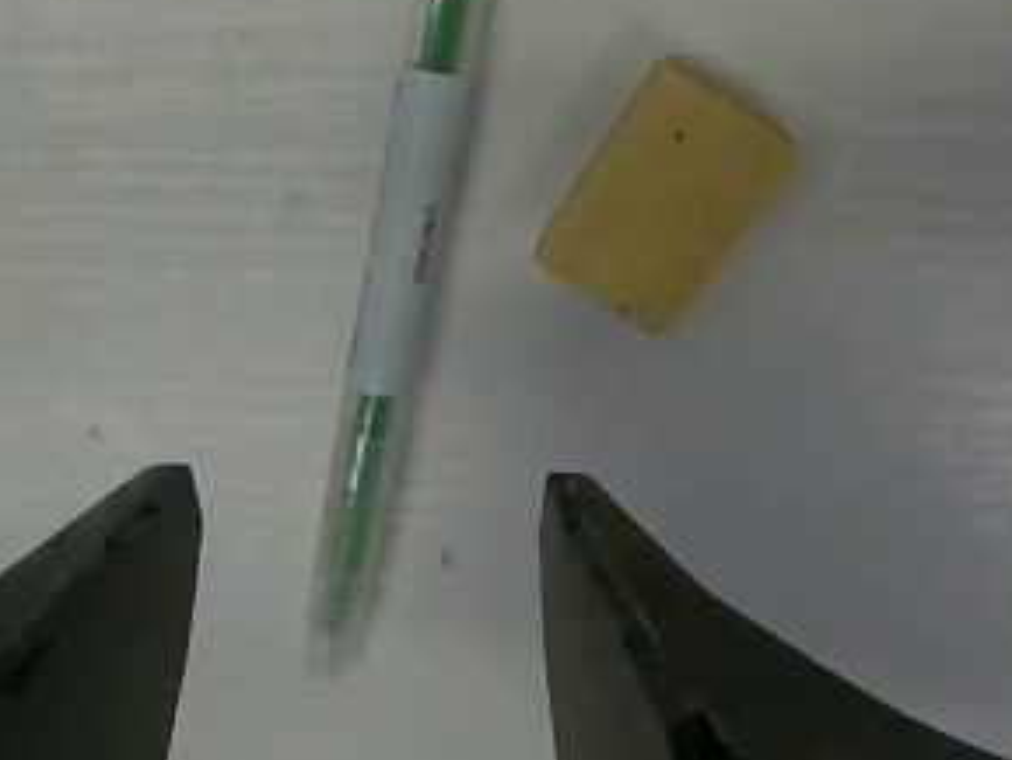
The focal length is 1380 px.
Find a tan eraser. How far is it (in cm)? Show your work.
Pixel: (677, 183)
Opposite edges: (602, 302), (738, 98)
Apparent size = sqrt((738 - 602)^2 + (302 - 98)^2) = 245 px
True size: about 3.3 cm
Distance from the camera = focal length * true size / apparent size = 1380 * 3.3 / 245 = 18.6 cm
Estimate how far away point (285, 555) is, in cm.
22.2
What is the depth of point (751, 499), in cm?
20.8
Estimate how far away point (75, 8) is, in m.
0.196
